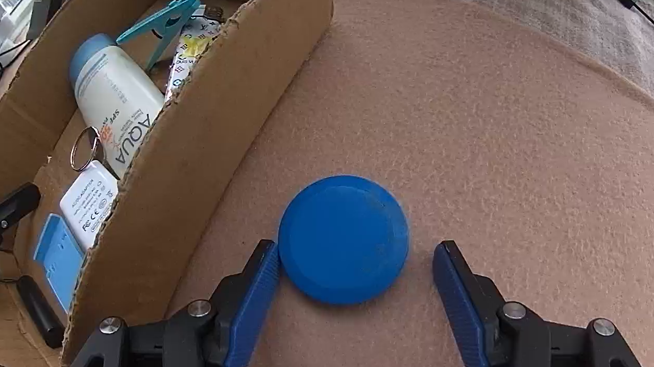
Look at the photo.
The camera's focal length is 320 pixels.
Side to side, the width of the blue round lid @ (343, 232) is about 4.8 centimetres.
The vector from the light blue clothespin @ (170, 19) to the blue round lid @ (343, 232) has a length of 14.3 centimetres.
